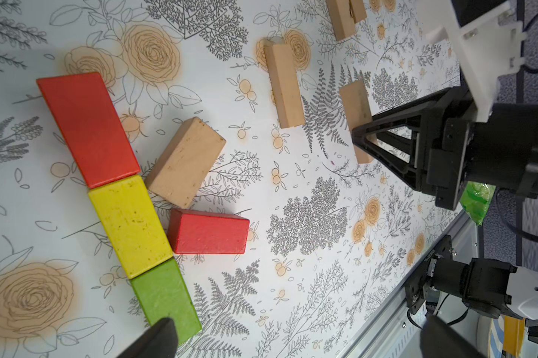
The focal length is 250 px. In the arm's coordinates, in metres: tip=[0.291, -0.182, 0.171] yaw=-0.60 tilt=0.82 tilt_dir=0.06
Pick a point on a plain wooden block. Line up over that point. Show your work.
Plain wooden block: pixel (175, 179)
Spot straight below the gripper: (188, 257)
Gap right in the image ≈ -0.010 m
Gap up in the image ≈ 0.056 m
Image right, in the arm's axes = (cos(yaw), sin(yaw)) = (cos(-0.60), sin(-0.60)) = (0.825, -0.565)
Image up, in the arm's axes = (-sin(yaw), cos(yaw)) = (0.565, 0.825)
Move = gap right × image right + gap up × image up = -0.010 × (0.825, -0.565) + 0.056 × (0.565, 0.825) = (0.023, 0.052) m
Target = tip + move = (0.291, -0.182) + (0.023, 0.052) = (0.314, -0.130) m
Distance to move = √(0.023² + 0.052²) = 0.057 m
Lined up before moving (within 0.02 m)? 0.057 ≥ 0.02, so no
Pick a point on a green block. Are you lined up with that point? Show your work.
Green block: pixel (160, 287)
Spot straight below the gripper: (188, 257)
Gap right in the image ≈ -0.020 m
Gap up in the image ≈ -0.016 m
Image right, in the arm's axes = (cos(yaw), sin(yaw)) = (cos(-0.60), sin(-0.60)) = (0.825, -0.565)
Image up, in the arm's axes = (-sin(yaw), cos(yaw)) = (0.565, 0.825)
Move = gap right × image right + gap up × image up = -0.020 × (0.825, -0.565) + (-0.016) × (0.565, 0.825) = (-0.026, -0.002) m
Target = tip + move = (0.291, -0.182) + (-0.026, -0.002) = (0.265, -0.184) m
Distance to move = √((-0.026)² + (-0.002)²) = 0.026 m
Lined up (within 0.02 m)? 0.026 ≥ 0.02, so no
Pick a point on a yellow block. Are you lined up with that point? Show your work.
Yellow block: pixel (120, 200)
Spot straight below the gripper: (188, 257)
Gap right in the image ≈ -0.042 m
Gap up in the image ≈ 0.042 m
Image right, in the arm's axes = (cos(yaw), sin(yaw)) = (cos(-0.60), sin(-0.60)) = (0.825, -0.565)
Image up, in the arm's axes = (-sin(yaw), cos(yaw)) = (0.565, 0.825)
Move = gap right × image right + gap up × image up = -0.042 × (0.825, -0.565) + 0.042 × (0.565, 0.825) = (-0.011, 0.058) m
Target = tip + move = (0.291, -0.182) + (-0.011, 0.058) = (0.280, -0.124) m
Distance to move = √((-0.011)² + 0.058²) = 0.059 m
Lined up (within 0.02 m)? 0.059 ≥ 0.02, so no
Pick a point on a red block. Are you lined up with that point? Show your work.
Red block: pixel (78, 99)
Spot straight below the gripper: (188, 257)
Gap right in the image ≈ -0.063 m
Gap up in the image ≈ 0.097 m
Image right, in the arm's axes = (cos(yaw), sin(yaw)) = (cos(-0.60), sin(-0.60)) = (0.825, -0.565)
Image up, in the arm's axes = (-sin(yaw), cos(yaw)) = (0.565, 0.825)
Move = gap right × image right + gap up × image up = -0.063 × (0.825, -0.565) + 0.097 × (0.565, 0.825) = (0.003, 0.116) m
Target = tip + move = (0.291, -0.182) + (0.003, 0.116) = (0.294, -0.066) m
Distance to move = √(0.003² + 0.116²) = 0.116 m
Lined up (within 0.02 m)? 0.116 ≥ 0.02, so no
